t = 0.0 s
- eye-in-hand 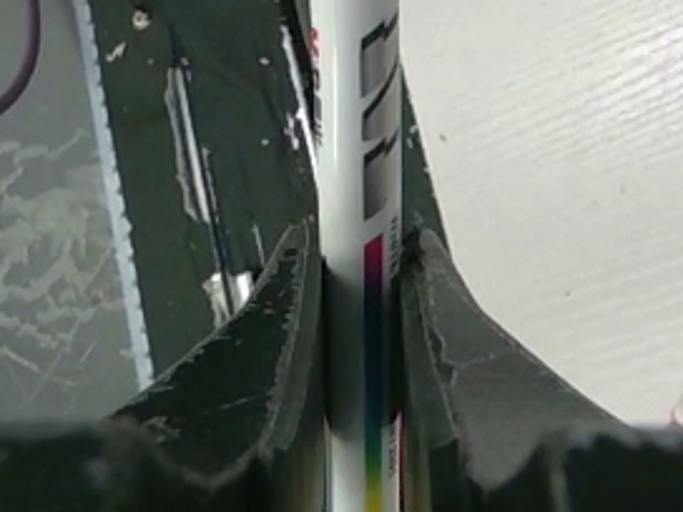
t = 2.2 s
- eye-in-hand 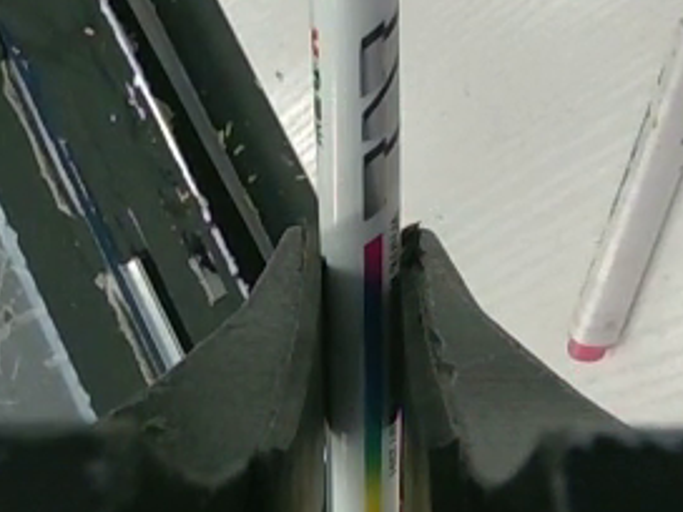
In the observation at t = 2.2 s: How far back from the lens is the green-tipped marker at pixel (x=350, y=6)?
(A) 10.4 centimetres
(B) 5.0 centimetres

A

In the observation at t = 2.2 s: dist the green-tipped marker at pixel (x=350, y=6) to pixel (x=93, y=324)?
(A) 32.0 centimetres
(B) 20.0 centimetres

A

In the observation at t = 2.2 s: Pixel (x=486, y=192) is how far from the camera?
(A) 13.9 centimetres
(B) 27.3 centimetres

B

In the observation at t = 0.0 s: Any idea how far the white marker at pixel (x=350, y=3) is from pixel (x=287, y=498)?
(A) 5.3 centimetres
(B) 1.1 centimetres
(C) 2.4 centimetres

A

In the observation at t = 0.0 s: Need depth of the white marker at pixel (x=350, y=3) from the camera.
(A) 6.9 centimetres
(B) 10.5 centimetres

B

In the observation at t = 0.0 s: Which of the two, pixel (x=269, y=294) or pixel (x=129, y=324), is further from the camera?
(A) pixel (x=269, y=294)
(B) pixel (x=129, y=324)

B

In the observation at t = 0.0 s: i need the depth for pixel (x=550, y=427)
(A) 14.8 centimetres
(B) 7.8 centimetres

B

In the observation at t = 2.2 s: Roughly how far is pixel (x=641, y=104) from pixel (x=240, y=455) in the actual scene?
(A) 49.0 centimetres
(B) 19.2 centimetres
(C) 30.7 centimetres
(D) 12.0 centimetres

B

